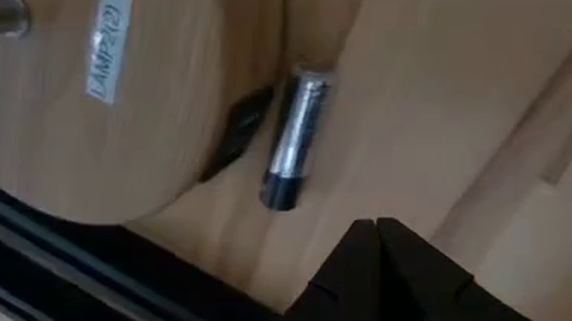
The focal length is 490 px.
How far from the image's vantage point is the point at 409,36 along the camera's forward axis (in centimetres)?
13.2

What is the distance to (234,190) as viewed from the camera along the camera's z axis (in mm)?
181

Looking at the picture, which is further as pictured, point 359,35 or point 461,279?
point 359,35

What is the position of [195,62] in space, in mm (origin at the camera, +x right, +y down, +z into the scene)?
(-23, -25, 126)

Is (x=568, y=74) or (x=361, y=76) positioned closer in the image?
(x=568, y=74)

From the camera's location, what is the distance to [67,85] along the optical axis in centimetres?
14.6

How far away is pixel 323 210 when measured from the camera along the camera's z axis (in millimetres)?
169

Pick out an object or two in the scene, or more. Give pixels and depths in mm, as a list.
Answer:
- silvery battery (295, 140): 149 mm

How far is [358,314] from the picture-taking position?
6.4 cm

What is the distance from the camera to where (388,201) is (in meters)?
0.157

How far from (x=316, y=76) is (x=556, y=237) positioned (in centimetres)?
8.6

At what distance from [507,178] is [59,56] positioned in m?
0.133

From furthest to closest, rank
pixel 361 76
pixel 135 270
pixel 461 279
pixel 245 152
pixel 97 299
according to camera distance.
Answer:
pixel 97 299, pixel 135 270, pixel 245 152, pixel 361 76, pixel 461 279

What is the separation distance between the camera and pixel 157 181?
0.487ft

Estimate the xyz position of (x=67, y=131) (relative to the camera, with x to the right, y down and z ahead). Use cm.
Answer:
(-6.6, -0.9, 15.4)

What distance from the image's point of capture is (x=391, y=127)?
0.146 m

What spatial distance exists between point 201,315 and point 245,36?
0.392 ft
